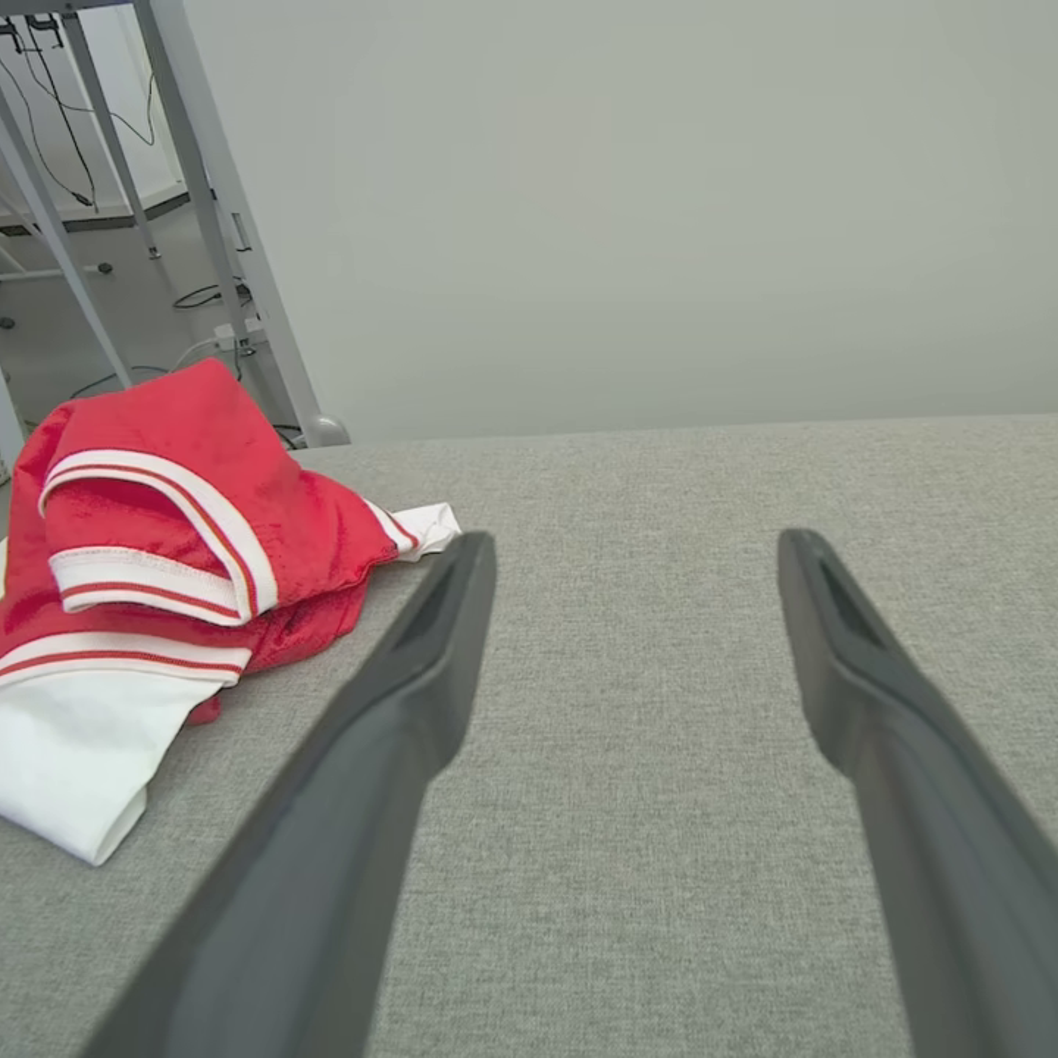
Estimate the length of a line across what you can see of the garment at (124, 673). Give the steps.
True span ~ 18.1 cm
Opposite edges: (27, 827), (276, 434)
Span in pixels = sqrt((276 - 27)**2 + (827 - 434)**2) = 465 px
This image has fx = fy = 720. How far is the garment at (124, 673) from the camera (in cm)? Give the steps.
Distance from the camera = focal length * true span / span in pixels = 720 * 18.1 / 465 = 28.0 cm
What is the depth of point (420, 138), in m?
0.580
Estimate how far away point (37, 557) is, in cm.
29.3
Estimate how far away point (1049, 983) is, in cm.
5.1
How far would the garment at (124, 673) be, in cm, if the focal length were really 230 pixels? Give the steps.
Distance from the camera = focal length * true span / span in pixels = 230 * 18.1 / 465 = 9.0 cm
